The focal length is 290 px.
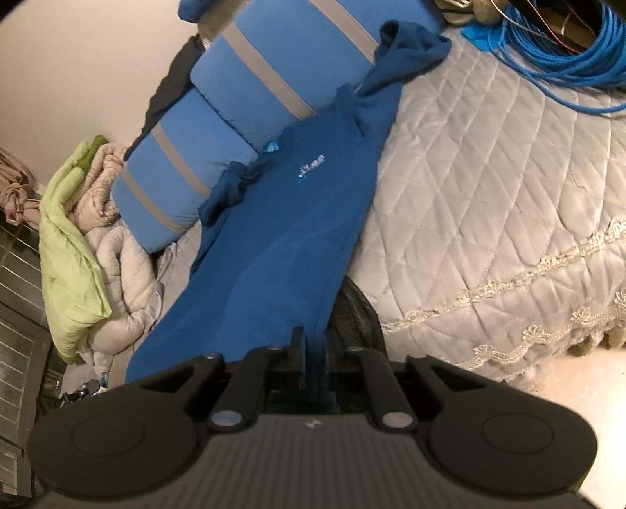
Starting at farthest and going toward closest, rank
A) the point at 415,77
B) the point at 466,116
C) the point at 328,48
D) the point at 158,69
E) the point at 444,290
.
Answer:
1. the point at 158,69
2. the point at 328,48
3. the point at 415,77
4. the point at 466,116
5. the point at 444,290

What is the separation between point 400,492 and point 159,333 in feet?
1.759

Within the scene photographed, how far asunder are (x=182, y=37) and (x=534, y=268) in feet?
3.657

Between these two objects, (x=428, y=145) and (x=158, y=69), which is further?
(x=158, y=69)

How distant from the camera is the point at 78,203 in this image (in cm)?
83.9

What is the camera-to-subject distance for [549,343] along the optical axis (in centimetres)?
21.0

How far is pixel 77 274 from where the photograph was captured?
2.241 feet

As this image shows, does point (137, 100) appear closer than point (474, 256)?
No

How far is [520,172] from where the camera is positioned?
21.7 cm

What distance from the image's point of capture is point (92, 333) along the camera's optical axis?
80.4 cm

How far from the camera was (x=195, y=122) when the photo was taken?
2.205 ft

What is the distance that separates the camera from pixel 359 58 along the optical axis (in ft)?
1.581

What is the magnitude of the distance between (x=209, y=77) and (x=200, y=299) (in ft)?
1.735

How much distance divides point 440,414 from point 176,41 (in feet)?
3.745

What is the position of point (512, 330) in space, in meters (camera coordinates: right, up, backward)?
(0.179, -0.060, -0.210)

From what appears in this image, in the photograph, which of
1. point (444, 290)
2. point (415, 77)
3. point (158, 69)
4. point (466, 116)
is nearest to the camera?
point (444, 290)

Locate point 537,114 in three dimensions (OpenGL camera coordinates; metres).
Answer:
(0.252, 0.167, -0.218)

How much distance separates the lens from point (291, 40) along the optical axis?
0.477 meters

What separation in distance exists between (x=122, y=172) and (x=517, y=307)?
107.3 cm

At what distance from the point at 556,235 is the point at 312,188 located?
368 millimetres

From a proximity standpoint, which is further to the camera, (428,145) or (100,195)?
(100,195)

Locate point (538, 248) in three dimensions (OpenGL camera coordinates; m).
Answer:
(0.190, 0.013, -0.189)

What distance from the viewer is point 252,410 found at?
5.9 centimetres
